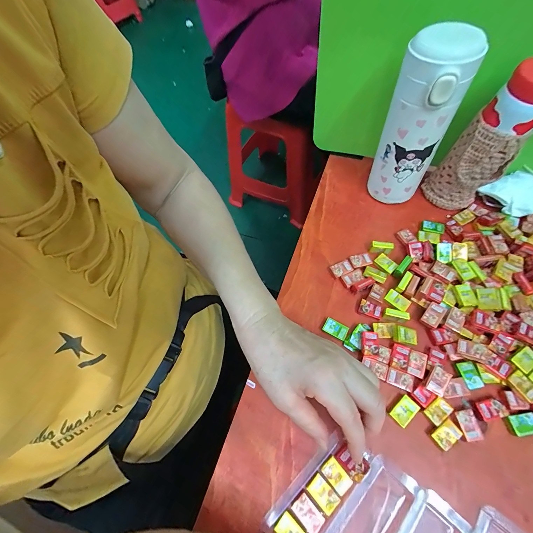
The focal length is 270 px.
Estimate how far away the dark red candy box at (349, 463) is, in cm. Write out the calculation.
Opposite edges: (336, 452), (365, 474)
Physical size: about 3.2 cm
Size in pixels = sqrt((365 - 336)^2 + (474 - 452)^2) = 36 px
Depth = focal length * physical size / size in pixels = 270 * 3.2 / 36 = 24.0 cm
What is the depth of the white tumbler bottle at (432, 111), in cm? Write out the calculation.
Opposite edges: (463, 22), (374, 199)
Physical size: about 21.9 cm
Size in pixels = sqrt((463 - 374)^2 + (199 - 22)^2) = 198 px
Depth = focal length * physical size / size in pixels = 270 * 21.9 / 198 = 29.9 cm
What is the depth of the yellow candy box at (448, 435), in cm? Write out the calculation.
Opposite edges: (436, 444), (457, 426)
Physical size: about 2.5 cm
Size in pixels = sqrt((457 - 436)^2 + (444 - 426)^2) = 28 px
Depth = focal length * physical size / size in pixels = 270 * 2.5 / 28 = 24.1 cm
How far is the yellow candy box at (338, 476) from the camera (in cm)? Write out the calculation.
Opposite edges: (325, 461), (348, 490)
Physical size: about 3.2 cm
Size in pixels = sqrt((348 - 325)^2 + (490 - 461)^2) = 37 px
Depth = focal length * physical size / size in pixels = 270 * 3.2 / 37 = 23.4 cm
